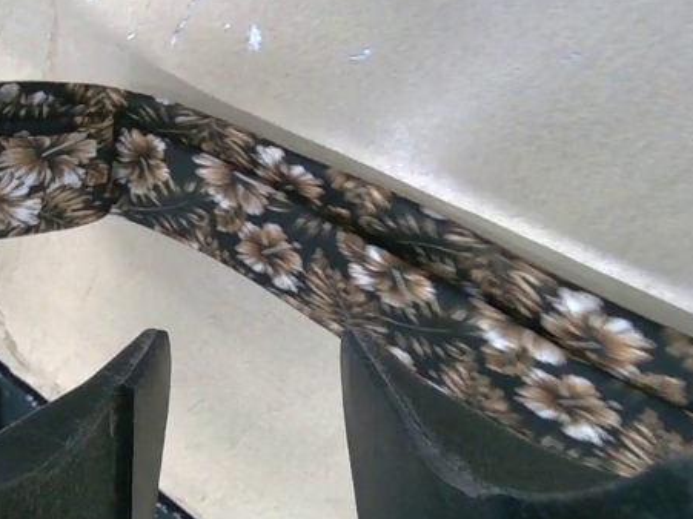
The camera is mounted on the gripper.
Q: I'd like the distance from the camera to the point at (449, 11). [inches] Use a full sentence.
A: From the lens, the point at (449, 11) is about 6.9 inches away.
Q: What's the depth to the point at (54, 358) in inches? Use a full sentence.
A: Along the camera's viewing axis, the point at (54, 358) is 13.0 inches out.
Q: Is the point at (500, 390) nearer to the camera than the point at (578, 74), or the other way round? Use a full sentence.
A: Of the point at (578, 74) and the point at (500, 390), the shallower in depth is the point at (578, 74).
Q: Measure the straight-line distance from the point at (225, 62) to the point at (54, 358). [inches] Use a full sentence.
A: As the crow flies, the point at (225, 62) to the point at (54, 358) is 7.9 inches.
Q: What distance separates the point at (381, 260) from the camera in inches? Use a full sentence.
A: From where the picture was taken, the point at (381, 260) is about 7.9 inches away.
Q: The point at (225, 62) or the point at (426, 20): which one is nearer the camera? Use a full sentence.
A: Of the two, the point at (225, 62) and the point at (426, 20), the one nearest the camera is the point at (426, 20).
